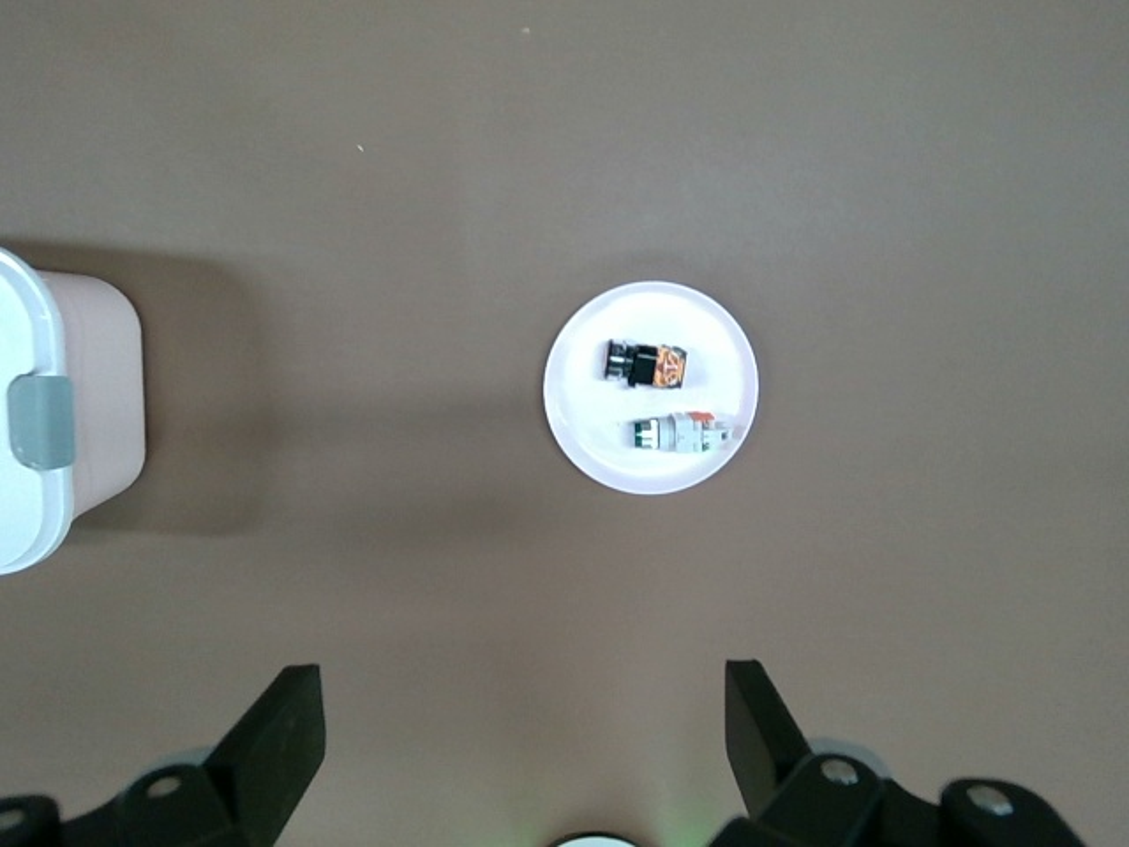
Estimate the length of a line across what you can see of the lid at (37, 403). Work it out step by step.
Physical span ≈ 20.3 cm
Edge pixels: (37, 276), (37, 562)
Span in the image = 562 - 276 = 286 px
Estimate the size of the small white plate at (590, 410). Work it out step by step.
Physical span ≈ 18.7 cm
Edge pixels: (544, 387), (757, 387)
Span in the image = 757 - 544 = 213 px
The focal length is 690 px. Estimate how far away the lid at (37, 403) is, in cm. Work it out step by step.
Depth = focal length × physical span / span in the image = 690 × 20.3 / 286 = 49.0 cm
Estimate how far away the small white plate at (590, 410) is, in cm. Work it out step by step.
Depth = focal length × physical span / span in the image = 690 × 18.7 / 213 = 60.6 cm
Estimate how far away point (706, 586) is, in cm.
64.2
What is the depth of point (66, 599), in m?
0.656
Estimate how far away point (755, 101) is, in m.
0.563
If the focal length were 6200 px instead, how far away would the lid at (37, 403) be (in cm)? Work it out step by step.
Depth = focal length × physical span / span in the image = 6200 × 20.3 / 286 = 440.1 cm
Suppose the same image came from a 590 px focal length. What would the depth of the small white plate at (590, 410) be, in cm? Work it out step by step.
Depth = focal length × physical span / span in the image = 590 × 18.7 / 213 = 51.8 cm
